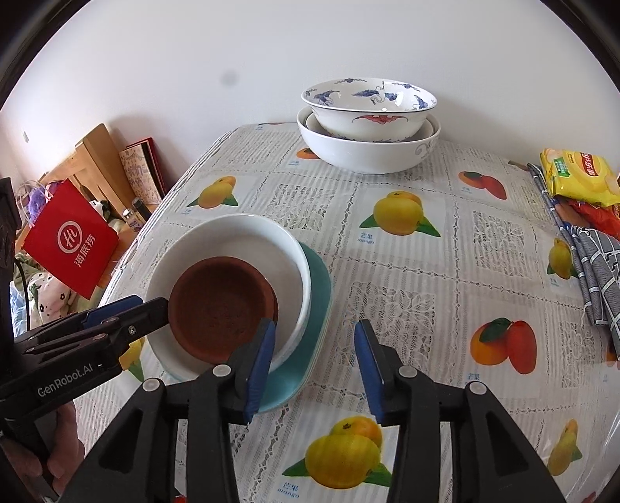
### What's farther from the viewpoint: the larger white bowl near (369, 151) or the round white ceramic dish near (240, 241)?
The larger white bowl.

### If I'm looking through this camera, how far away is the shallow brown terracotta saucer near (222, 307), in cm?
15.4 cm.

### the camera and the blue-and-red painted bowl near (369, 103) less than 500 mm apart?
Yep.

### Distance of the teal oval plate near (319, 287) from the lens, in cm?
16.8 cm.

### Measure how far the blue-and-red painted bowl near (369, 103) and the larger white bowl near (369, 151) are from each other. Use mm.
170 mm.

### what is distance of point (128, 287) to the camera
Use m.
0.247 m.

